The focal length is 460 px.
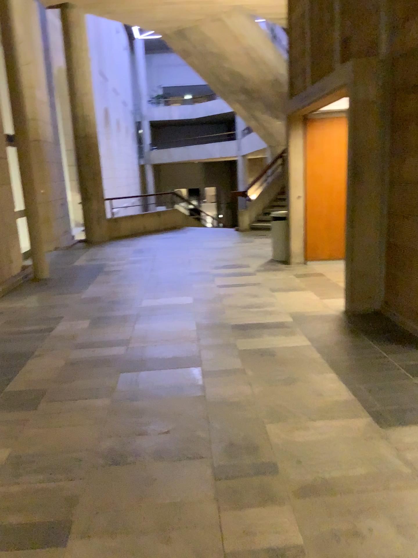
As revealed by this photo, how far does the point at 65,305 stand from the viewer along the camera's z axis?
16.3ft

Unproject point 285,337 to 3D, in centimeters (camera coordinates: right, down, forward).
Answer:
(63, 53, 381)

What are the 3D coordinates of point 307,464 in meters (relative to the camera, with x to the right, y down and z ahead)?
(0.46, 0.90, 2.18)

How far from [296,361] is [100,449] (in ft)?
5.03

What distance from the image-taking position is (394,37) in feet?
12.2

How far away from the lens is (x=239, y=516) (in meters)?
1.87

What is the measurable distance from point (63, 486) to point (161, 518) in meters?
0.52

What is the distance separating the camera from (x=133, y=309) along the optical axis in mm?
4766

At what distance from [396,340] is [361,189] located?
1.43 m

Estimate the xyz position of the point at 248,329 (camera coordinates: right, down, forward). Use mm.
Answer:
(352, 493, 4062)

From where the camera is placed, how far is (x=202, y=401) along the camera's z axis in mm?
2830

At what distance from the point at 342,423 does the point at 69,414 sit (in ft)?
5.13

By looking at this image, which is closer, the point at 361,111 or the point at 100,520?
the point at 100,520

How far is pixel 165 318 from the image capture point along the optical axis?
4465 millimetres

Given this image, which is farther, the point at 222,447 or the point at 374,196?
the point at 374,196

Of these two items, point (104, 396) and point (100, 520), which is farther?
point (104, 396)

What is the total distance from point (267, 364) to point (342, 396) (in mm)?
655

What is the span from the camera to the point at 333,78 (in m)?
4.24

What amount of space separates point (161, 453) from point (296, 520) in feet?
2.51

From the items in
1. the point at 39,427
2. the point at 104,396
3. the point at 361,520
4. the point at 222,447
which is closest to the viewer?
the point at 361,520

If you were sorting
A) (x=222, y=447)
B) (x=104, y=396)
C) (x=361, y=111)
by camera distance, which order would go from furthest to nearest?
(x=361, y=111) → (x=104, y=396) → (x=222, y=447)

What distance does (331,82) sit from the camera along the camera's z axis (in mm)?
4270

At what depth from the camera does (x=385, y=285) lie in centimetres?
420
